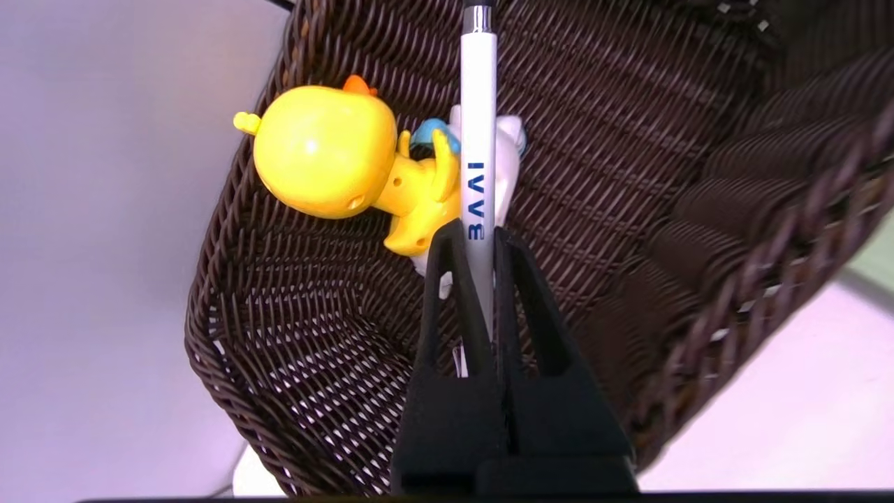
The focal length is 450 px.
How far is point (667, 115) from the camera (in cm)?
20.8
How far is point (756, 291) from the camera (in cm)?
11.6
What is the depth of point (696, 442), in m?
0.212
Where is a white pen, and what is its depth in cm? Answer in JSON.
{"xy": [479, 37], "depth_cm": 11.0}
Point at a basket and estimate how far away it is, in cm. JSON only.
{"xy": [702, 198], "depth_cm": 17.6}
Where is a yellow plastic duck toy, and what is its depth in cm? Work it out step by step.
Pixel: (336, 166)
Endpoints: (314, 215), (386, 106)
Span in pixels = √((386 - 314)² + (215 - 106)²) = 131 px
Physical span ≈ 5.2 cm
Distance from the camera = focal length · physical span / span in pixels = 450 · 5.2 / 131 = 17.9 cm
